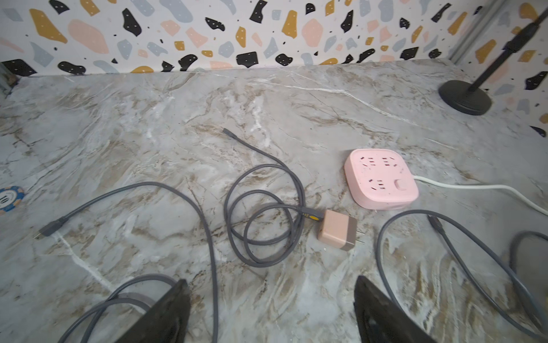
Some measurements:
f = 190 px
The approach depth from the fingertips to the tan charger at (336,233) is about 13.5 cm.
The horizontal offset in the image from the tool tip to the tan charger at (336,233) is 8.8 cm to the right.
